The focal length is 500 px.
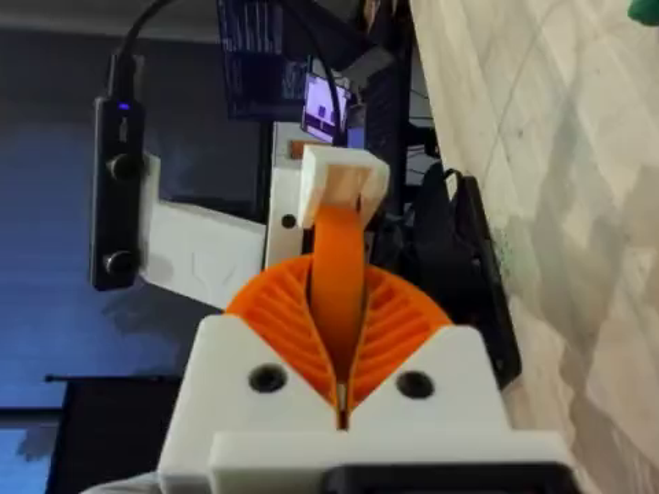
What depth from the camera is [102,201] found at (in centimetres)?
25.6

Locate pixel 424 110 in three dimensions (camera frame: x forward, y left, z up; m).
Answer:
(1.036, -0.198, 0.284)

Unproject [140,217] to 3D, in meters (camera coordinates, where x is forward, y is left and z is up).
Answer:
(0.270, 0.101, 0.016)

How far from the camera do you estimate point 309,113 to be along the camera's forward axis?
1.179 m

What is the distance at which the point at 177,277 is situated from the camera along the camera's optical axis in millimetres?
274

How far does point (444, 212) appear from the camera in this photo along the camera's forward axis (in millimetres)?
533

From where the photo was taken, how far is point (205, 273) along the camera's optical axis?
271 millimetres

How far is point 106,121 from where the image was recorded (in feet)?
0.820

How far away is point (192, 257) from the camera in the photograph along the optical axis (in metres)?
0.270

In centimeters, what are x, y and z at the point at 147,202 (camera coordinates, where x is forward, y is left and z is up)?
(27.0, 9.8, 2.4)

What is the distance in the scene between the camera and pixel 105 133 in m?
0.251

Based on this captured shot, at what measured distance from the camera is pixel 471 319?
44.1cm
